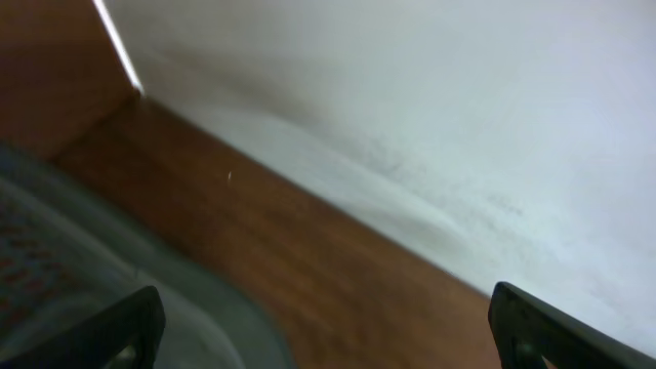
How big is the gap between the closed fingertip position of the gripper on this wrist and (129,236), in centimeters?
10.2

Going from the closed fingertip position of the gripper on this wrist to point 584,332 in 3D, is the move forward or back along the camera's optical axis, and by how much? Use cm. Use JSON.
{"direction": "back", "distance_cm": 3.0}

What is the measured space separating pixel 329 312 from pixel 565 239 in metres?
0.272

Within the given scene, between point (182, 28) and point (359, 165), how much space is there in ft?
0.855

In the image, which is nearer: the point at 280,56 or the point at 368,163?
the point at 280,56

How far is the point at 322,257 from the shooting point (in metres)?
0.452

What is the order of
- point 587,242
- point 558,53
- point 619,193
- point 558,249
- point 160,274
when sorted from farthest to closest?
point 558,249, point 587,242, point 619,193, point 558,53, point 160,274

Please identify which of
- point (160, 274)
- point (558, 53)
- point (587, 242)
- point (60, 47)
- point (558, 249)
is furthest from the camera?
point (60, 47)

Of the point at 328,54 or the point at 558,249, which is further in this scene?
the point at 558,249

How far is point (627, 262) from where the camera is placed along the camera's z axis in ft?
1.019

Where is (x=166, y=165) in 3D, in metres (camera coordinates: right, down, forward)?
(-0.237, -0.029, 0.484)

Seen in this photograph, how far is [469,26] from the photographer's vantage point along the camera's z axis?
231mm

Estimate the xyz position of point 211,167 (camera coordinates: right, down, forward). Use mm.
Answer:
(-174, -26, 494)

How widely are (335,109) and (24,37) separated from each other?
36.0 centimetres

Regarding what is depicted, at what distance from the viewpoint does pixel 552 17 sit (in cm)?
20.4

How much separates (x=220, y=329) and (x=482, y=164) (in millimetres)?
269

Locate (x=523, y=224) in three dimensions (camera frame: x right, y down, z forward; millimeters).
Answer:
(200, 41, 341)

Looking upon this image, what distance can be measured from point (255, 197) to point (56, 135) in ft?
0.945

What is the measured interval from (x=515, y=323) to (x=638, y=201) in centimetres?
26.8

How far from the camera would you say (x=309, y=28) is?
299 mm

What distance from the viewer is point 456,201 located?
0.365 meters

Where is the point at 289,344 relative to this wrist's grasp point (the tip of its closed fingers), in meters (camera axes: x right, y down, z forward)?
(-0.045, 0.155, 0.295)

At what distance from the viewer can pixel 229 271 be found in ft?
1.387

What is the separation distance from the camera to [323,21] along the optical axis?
0.286 meters

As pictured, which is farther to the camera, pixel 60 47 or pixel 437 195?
pixel 60 47

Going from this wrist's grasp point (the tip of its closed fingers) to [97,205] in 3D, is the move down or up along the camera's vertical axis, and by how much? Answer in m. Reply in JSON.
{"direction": "up", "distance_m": 0.024}

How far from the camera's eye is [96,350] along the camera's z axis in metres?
0.069
